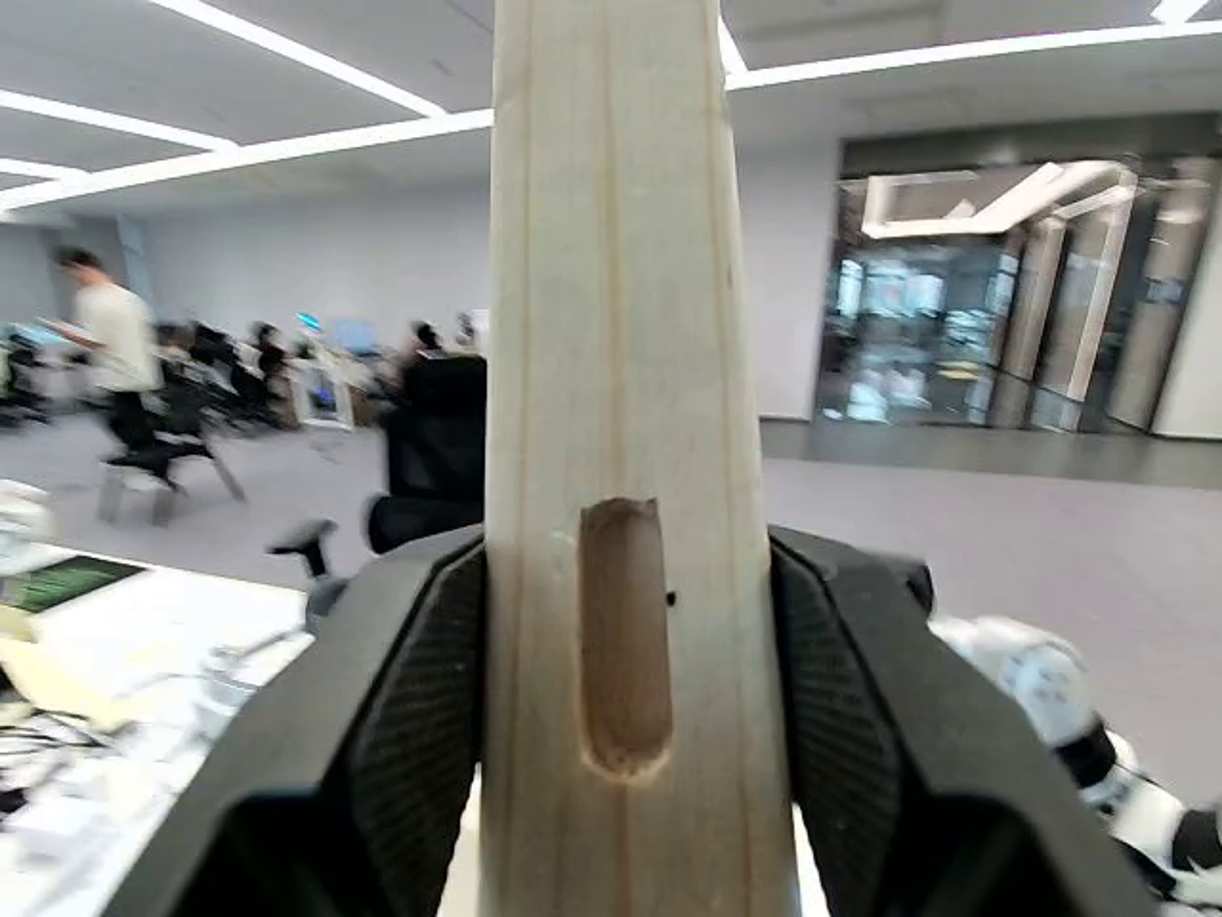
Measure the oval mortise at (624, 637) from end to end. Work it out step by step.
Actual span ≈ 3.7 cm
Edges: (622, 499), (627, 776)
Span in pixels = √((627 − 622)² + (776 − 499)²) = 277 px
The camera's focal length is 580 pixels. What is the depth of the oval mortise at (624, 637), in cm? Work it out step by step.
Depth = focal length × actual span ÷ span in pixels = 580 × 3.7 ÷ 277 = 7.7 cm
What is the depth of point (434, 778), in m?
0.07
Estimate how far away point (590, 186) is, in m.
0.10
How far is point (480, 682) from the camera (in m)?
0.08
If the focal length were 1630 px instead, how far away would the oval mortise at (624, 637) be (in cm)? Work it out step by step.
Depth = focal length × actual span ÷ span in pixels = 1630 × 3.7 ÷ 277 = 21.8 cm
